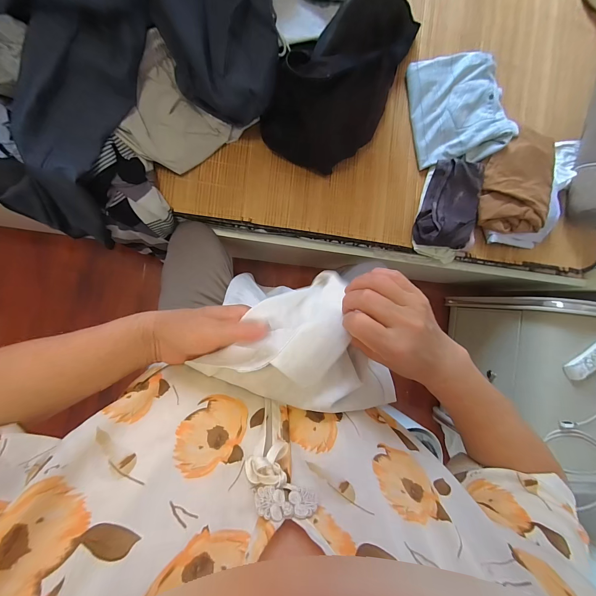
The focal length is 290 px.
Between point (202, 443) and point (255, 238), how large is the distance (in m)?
0.515

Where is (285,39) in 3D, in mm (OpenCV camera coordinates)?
(-24, -490, 552)

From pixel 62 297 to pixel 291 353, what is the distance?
98.3cm

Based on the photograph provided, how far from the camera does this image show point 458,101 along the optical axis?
69.5 cm

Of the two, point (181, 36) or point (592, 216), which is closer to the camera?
point (181, 36)

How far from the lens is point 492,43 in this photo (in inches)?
30.15

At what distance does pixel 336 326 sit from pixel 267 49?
54.1 cm

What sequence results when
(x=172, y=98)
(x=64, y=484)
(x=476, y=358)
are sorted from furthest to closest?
(x=476, y=358), (x=172, y=98), (x=64, y=484)

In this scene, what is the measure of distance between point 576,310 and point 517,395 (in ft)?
0.920

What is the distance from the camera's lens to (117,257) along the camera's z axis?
3.151ft

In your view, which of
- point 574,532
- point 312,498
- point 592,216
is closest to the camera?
point 312,498

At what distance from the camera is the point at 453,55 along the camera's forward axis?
0.701m

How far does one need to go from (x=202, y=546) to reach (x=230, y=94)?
62.7 centimetres

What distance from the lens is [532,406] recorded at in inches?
31.77

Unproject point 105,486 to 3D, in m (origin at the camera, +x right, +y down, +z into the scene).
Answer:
(-0.129, 0.126, 0.195)

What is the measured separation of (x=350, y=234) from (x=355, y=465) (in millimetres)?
527

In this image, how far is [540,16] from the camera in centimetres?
78.8

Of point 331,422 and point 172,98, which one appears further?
point 172,98

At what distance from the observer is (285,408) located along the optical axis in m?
0.297

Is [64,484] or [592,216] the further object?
[592,216]

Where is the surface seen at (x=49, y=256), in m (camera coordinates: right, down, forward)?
(-0.810, -0.135, 0.949)

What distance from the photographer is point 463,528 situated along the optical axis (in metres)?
0.230

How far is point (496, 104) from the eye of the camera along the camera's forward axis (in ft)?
2.293
